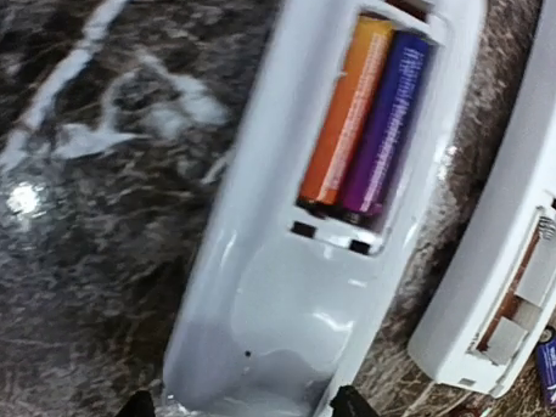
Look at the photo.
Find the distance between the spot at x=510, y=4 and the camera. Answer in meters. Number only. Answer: 0.111
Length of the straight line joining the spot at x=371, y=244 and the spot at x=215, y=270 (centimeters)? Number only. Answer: 3.4
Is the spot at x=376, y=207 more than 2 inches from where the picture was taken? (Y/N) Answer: Y
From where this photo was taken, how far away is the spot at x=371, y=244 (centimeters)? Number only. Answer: 9.1
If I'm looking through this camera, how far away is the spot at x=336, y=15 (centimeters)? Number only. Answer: 8.1
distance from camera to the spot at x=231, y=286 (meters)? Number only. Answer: 0.087
